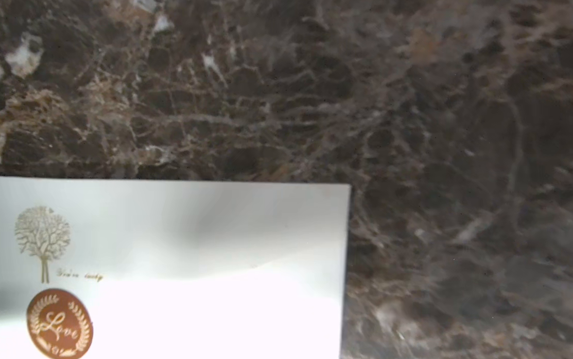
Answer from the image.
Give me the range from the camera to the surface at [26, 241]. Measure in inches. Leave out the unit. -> 5.1
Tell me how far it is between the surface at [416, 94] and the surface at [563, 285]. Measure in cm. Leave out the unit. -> 7.4
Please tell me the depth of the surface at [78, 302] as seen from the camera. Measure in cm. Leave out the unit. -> 12.9
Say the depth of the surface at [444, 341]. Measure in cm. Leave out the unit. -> 12.3
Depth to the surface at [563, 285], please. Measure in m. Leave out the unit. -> 0.120
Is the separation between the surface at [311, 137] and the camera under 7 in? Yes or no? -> Yes.
